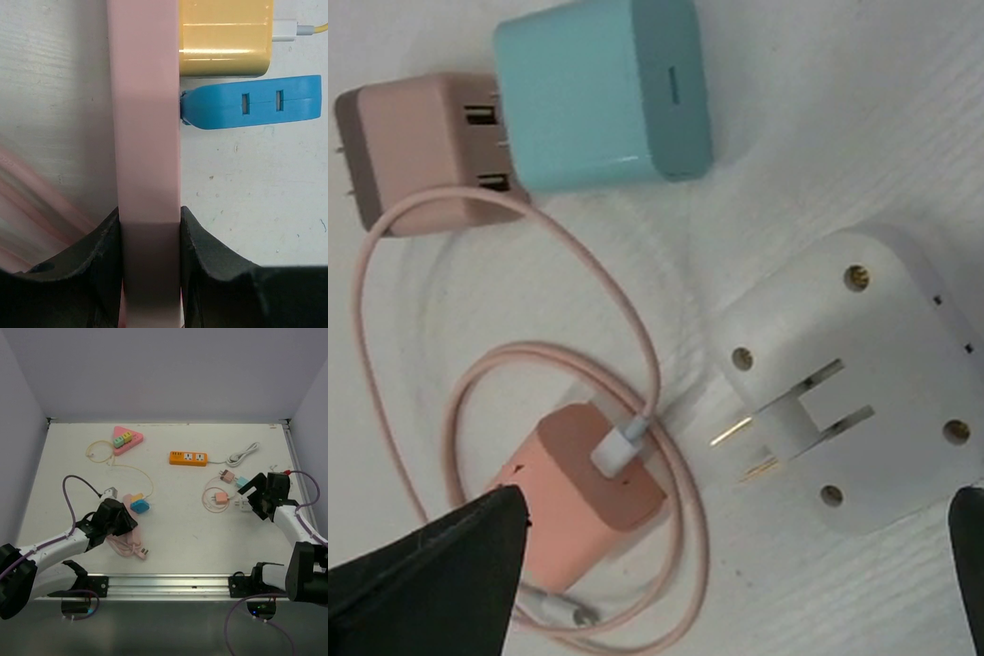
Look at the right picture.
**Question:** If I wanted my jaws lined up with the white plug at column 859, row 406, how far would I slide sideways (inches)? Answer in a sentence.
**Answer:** The horizontal offset in the image from the tool tip to the white plug at column 859, row 406 is 1.1 in right.

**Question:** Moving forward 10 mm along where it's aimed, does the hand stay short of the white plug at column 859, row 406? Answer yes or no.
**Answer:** yes

